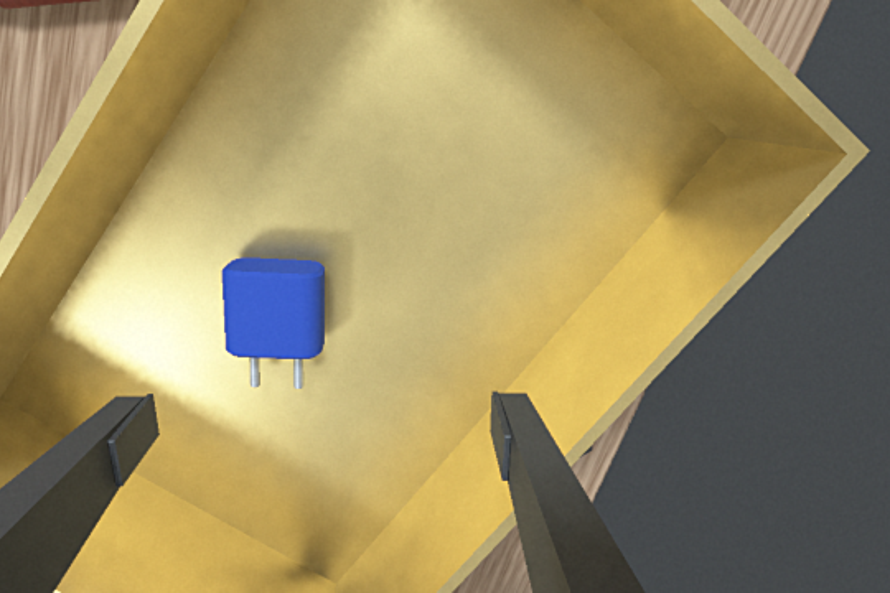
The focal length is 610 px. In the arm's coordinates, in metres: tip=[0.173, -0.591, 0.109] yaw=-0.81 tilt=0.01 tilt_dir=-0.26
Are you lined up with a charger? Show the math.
Charger: at (274, 312)
Spot straight below the gripper: (357, 274)
Gap right in the image: about -0.032 m
Gap up in the image: about -0.009 m
Image right, in the arm's axes = (cos(yaw), sin(yaw)) = (cos(-0.81), sin(-0.81)) = (0.689, -0.724)
Image up, in the arm's axes = (-sin(yaw), cos(yaw)) = (0.724, 0.689)
Move = gap right * image right + gap up * image up = -0.032 * (0.689, -0.724) + (-0.009) * (0.724, 0.689) = (-0.029, 0.017) m
Goal = tip + move = (0.173, -0.591) + (-0.029, 0.017) = (0.144, -0.574) m
Distance to move = sqrt((-0.029)^2 + 0.017^2) = 0.034 m
Lined up (within 0.02 m)? 0.034 >= 0.02, so no
